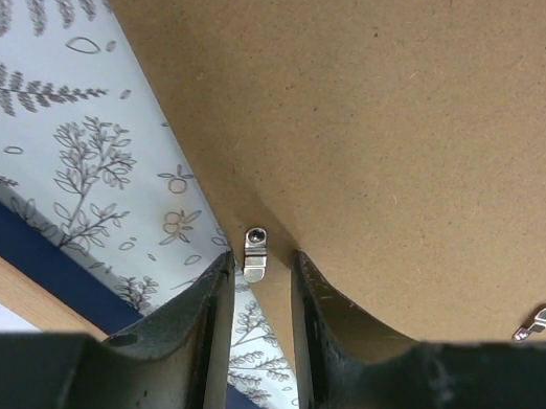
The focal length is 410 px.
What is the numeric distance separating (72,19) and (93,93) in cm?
2.0

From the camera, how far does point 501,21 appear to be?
0.387 ft

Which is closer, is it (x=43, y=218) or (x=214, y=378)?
(x=214, y=378)

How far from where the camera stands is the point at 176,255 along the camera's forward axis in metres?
0.148

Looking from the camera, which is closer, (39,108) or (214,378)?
(214,378)

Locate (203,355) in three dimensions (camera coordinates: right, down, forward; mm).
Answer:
(-12, 26, 69)

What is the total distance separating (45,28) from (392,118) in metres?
0.102

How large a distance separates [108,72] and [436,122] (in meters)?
0.101

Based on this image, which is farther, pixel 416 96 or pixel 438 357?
pixel 416 96

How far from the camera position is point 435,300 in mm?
172

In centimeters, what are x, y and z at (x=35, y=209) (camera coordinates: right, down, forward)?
(-7.9, 0.2, 13.3)

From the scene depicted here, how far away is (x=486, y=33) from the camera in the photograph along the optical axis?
119mm

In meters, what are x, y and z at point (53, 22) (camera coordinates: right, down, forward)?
(-0.058, -0.048, 0.107)

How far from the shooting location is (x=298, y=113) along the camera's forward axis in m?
0.125

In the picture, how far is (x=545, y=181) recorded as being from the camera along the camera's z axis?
0.483 ft

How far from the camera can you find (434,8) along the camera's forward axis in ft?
0.375

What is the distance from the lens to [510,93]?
0.129m

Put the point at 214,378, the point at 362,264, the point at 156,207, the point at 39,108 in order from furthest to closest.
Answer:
the point at 362,264 > the point at 156,207 > the point at 39,108 > the point at 214,378

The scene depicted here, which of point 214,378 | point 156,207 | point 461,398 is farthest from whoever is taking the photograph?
point 156,207

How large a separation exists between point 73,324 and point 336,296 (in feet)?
0.296

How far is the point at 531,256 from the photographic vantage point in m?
0.165

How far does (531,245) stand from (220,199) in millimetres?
124

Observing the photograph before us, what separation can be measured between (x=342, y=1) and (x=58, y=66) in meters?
0.080
